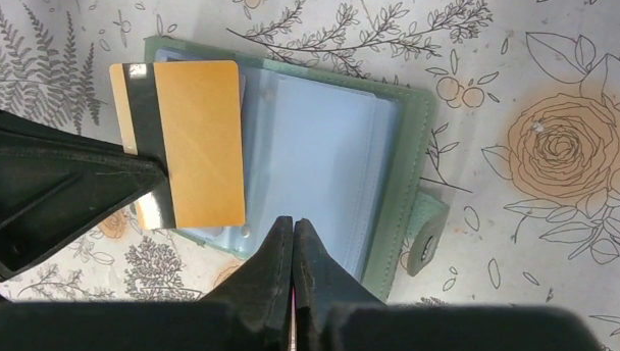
Input: More than 10 centimetres between the camera and the spot at (246, 42)?
A. Yes
B. No
Output: A
Input: Which one's further back, the spot at (41, 248) or the spot at (19, 108)?
A. the spot at (19, 108)
B. the spot at (41, 248)
Output: A
Input: At what distance from the camera does the spot at (470, 299) appear?
A. 12.3 centimetres
B. 19.1 centimetres
Output: B
